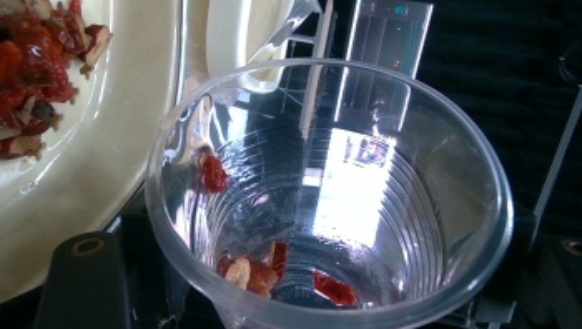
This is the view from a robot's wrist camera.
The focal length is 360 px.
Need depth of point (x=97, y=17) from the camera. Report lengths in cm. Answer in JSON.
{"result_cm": 12.0}
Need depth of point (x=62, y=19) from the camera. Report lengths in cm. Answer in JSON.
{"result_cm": 9.9}
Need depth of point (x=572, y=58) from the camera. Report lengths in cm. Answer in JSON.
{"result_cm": 196.6}
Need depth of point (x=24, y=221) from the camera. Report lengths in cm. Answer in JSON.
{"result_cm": 10.0}
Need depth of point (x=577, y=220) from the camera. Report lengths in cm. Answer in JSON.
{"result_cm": 232.7}
